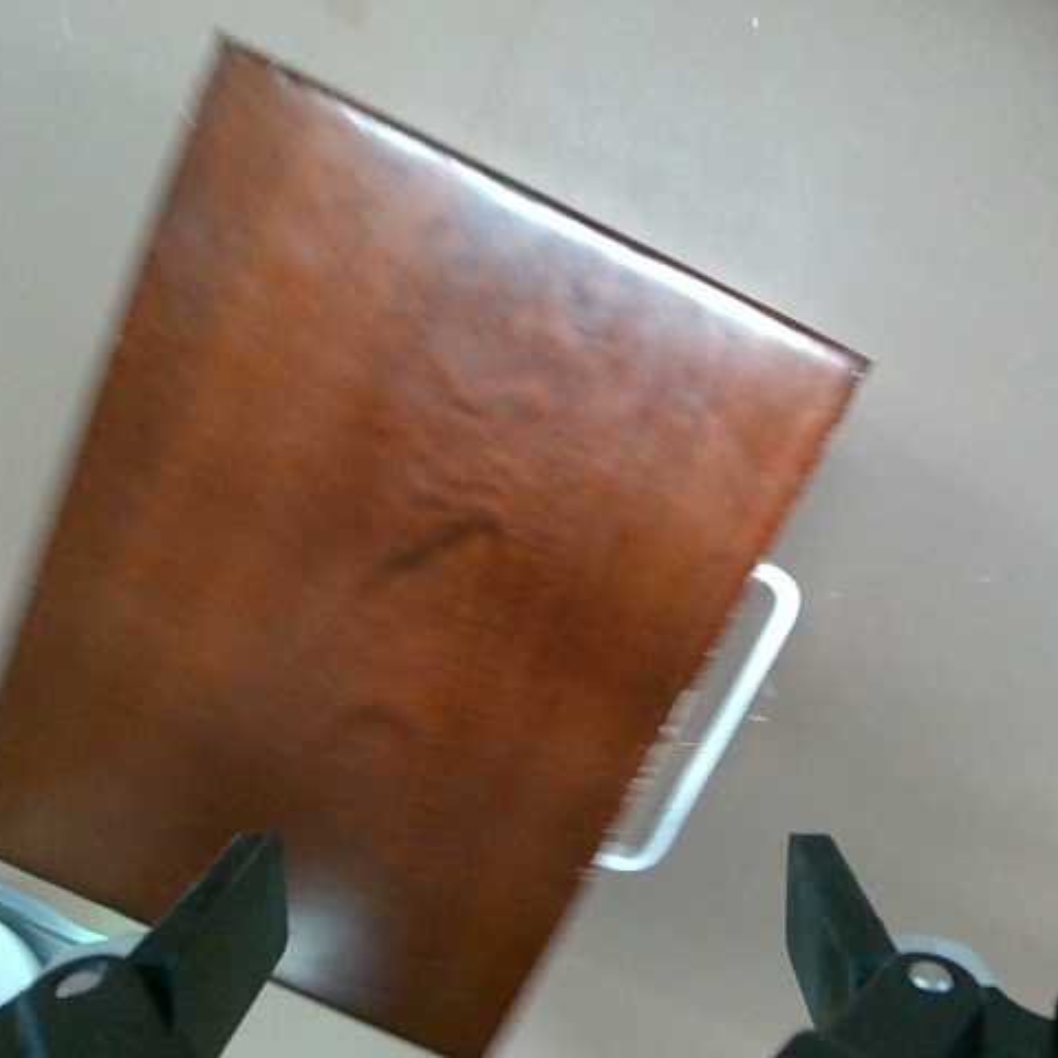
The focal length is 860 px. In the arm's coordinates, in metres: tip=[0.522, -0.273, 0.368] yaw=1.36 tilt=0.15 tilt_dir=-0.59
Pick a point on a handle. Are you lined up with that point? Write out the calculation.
Handle: at (728, 706)
Where the gripper would land: (589, 601)
Error right in the picture ≈ 0.075 m
Error up in the picture ≈ -0.133 m
Picture right, in the arm's axes = (cos(yaw), sin(yaw)) = (cos(1.36), sin(1.36)) = (0.209, 0.978)
Picture up, in the arm's axes = (-sin(yaw), cos(yaw)) = (-0.978, 0.209)
Move = error right * picture right + error up * picture up = 0.075 * (0.209, 0.978) + (-0.133) * (-0.978, 0.209) = (0.146, 0.046) m
Goal = tip + move = (0.522, -0.273) + (0.146, 0.046) = (0.668, -0.227) m
Length of the move = sqrt(0.146^2 + 0.046^2) = 0.153 m
Lined up (within 0.02 m)? 0.153 >= 0.02, so no
